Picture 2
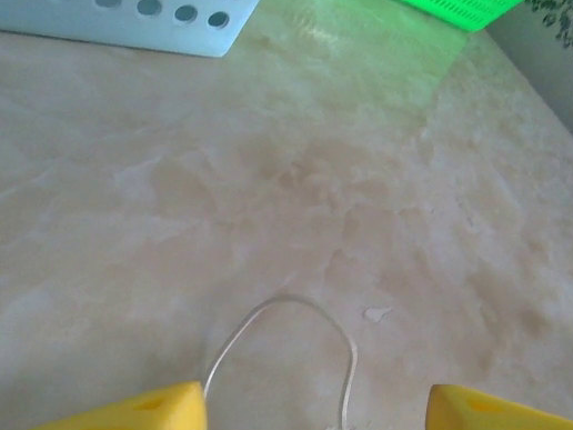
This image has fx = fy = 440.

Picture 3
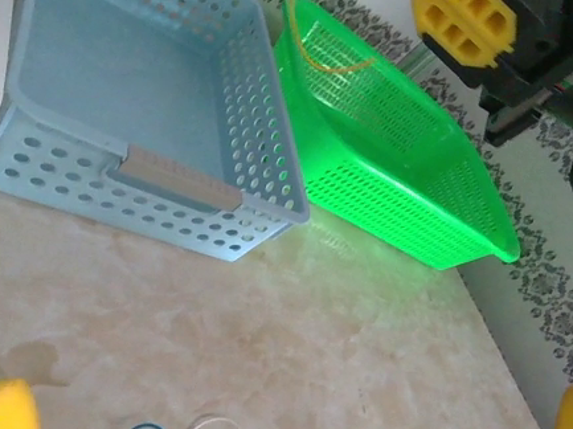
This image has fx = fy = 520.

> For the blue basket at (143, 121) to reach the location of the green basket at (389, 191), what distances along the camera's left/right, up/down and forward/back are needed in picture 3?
22.0 cm right, then 5.5 cm down, then 7.9 cm forward
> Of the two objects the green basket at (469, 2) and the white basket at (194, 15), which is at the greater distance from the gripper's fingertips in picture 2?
the green basket
